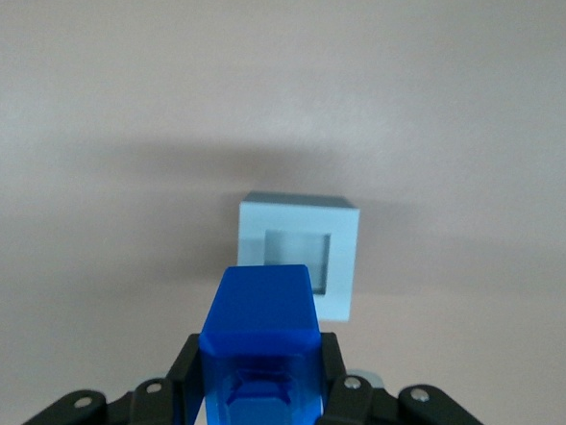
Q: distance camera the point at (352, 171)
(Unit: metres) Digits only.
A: 0.356
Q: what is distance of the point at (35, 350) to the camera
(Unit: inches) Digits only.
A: 15.1
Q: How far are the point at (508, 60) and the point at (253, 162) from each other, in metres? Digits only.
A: 0.257
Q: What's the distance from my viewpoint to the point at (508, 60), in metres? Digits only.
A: 0.339
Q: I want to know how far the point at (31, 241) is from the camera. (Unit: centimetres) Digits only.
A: 36.7
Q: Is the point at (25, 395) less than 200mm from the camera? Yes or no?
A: no
